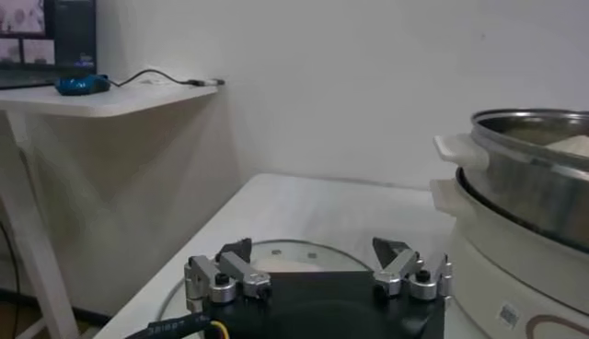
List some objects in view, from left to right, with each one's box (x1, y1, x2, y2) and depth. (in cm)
1. computer monitor: [0, 0, 97, 75], 74.9 cm
2. blue computer mouse: [55, 75, 110, 96], 51.1 cm
3. white electric cooker: [431, 170, 589, 339], 28.4 cm
4. stainless steel steamer pot: [434, 109, 589, 252], 27.6 cm

